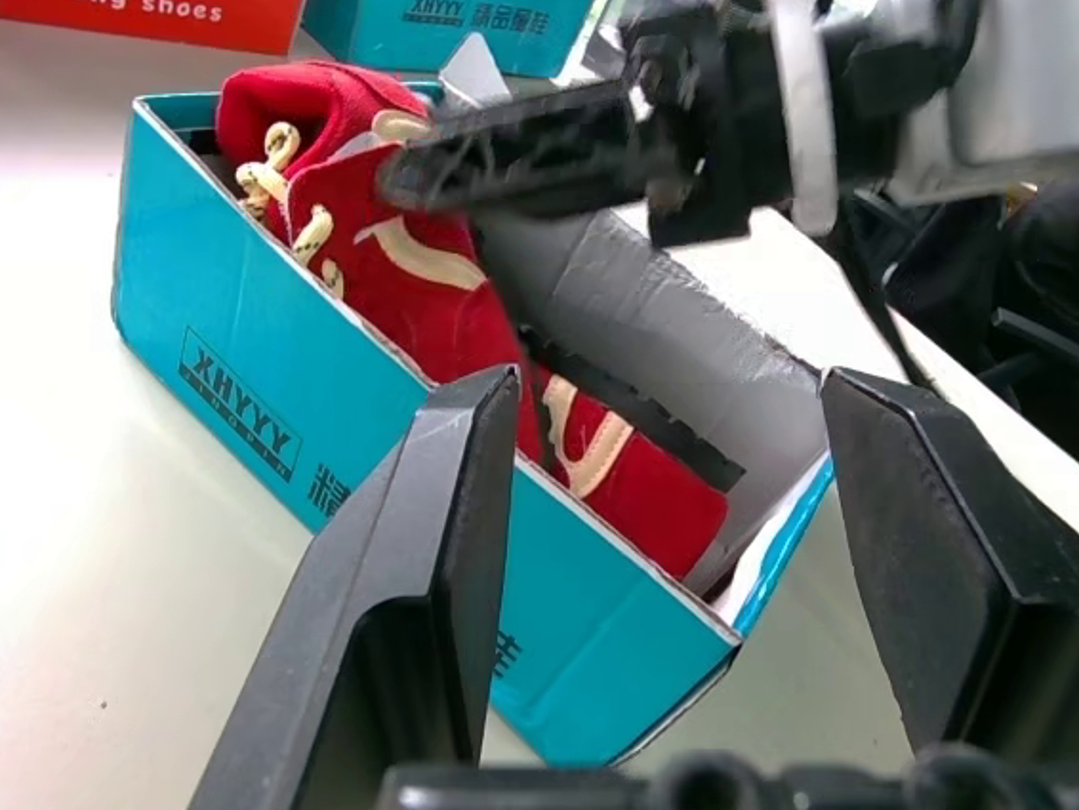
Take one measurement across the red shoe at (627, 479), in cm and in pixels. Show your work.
Physical span ~ 6.2 cm
Endpoints: (550, 416), (708, 545)
Span in the image = sqrt((708 - 550)**2 + (545 - 416)**2) = 204 px
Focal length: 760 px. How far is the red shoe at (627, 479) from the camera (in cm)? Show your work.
Depth = focal length * physical span / span in the image = 760 * 6.2 / 204 = 23.1 cm
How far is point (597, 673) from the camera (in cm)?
17.8
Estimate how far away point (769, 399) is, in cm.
25.9
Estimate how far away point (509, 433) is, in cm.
9.6
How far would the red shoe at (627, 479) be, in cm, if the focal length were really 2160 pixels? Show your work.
Depth = focal length * physical span / span in the image = 2160 * 6.2 / 204 = 65.6 cm
